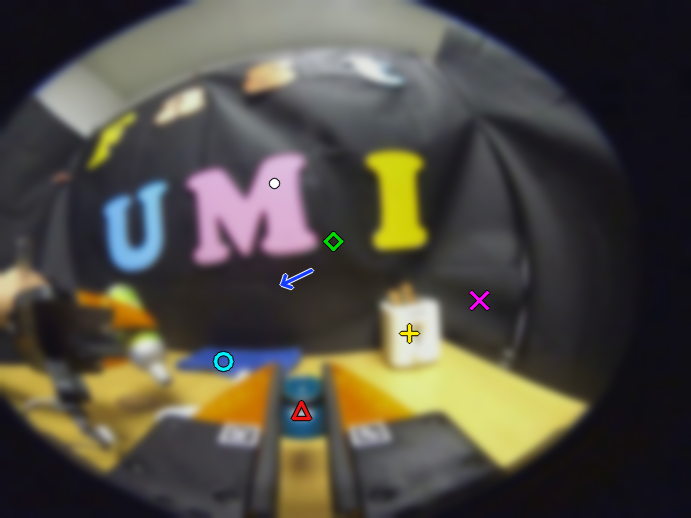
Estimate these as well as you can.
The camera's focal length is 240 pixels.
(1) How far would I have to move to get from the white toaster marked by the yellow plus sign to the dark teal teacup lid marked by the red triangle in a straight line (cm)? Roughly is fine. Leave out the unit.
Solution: 40
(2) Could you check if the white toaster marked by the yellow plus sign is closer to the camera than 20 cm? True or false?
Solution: False
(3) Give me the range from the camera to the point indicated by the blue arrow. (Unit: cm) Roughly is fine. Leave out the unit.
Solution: 62
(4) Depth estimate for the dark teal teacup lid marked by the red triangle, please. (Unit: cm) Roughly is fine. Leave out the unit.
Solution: 9
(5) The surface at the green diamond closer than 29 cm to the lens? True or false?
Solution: False
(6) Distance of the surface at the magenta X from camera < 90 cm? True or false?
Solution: True
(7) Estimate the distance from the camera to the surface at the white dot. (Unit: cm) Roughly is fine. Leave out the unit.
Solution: 59
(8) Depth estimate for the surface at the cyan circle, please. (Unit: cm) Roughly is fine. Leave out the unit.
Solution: 53
